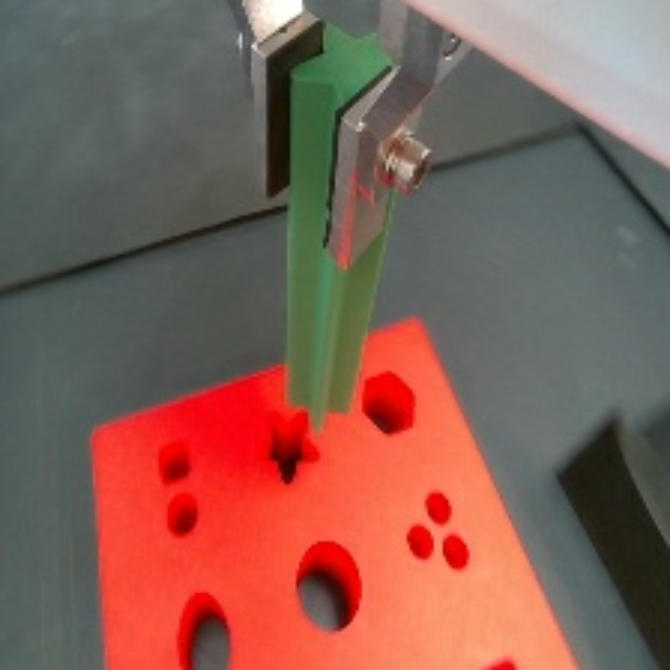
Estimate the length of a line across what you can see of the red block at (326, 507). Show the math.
Physical size ≈ 23.3 cm
Endpoints: (100, 520), (497, 498)
Size in the image = √((497 − 100)² + (520 − 498)²) = 398 px
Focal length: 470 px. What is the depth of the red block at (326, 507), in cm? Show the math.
Depth = focal length × physical size / size in the image = 470 × 23.3 / 398 = 27.5 cm
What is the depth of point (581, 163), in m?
0.506
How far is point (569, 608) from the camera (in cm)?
29.8
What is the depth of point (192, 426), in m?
0.294
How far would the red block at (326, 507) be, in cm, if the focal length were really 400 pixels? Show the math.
Depth = focal length × physical size / size in the image = 400 × 23.3 / 398 = 23.4 cm
